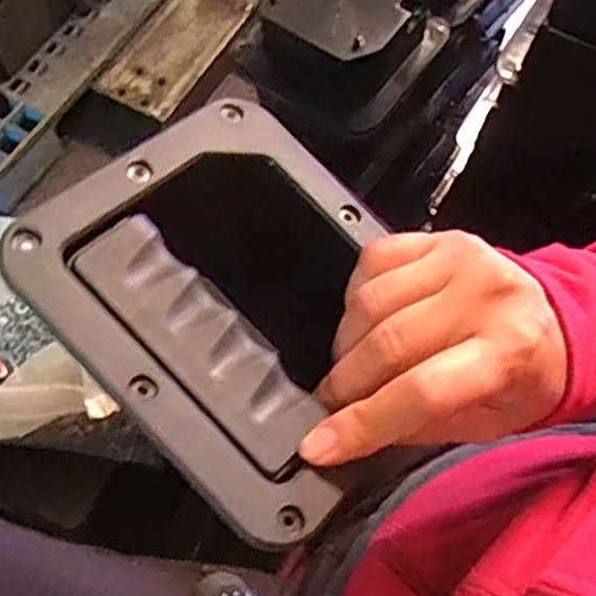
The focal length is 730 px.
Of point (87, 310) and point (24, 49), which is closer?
point (87, 310)

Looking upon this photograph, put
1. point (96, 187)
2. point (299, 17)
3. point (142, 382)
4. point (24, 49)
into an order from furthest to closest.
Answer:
point (24, 49), point (299, 17), point (96, 187), point (142, 382)

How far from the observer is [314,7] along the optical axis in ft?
1.856

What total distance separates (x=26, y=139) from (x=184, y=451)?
915 millimetres

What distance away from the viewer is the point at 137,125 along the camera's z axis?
108.2cm

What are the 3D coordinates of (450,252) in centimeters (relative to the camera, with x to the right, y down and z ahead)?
(5.6, -1.7, 27.1)

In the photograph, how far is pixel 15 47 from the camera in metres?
1.008

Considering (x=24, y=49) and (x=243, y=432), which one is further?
(x=24, y=49)

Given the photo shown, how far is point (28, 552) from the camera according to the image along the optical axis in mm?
450

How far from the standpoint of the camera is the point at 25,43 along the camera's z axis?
1021 mm

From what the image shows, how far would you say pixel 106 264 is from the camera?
0.256 meters

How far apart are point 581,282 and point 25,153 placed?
3.016ft

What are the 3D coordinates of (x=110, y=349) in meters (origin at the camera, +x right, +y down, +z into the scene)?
(-0.063, 0.017, 0.243)

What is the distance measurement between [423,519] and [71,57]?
3.148 ft

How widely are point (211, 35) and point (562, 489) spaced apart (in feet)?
3.184

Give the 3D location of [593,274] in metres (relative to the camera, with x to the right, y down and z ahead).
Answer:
(0.119, -0.009, 0.298)

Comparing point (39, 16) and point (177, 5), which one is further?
point (177, 5)

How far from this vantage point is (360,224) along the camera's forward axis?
0.991 feet

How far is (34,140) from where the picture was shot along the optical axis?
3.429 ft

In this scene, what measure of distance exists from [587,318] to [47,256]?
0.199 metres

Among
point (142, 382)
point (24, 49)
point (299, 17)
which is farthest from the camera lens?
point (24, 49)

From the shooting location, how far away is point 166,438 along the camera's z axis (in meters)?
0.237

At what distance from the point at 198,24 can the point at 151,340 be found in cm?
99.4
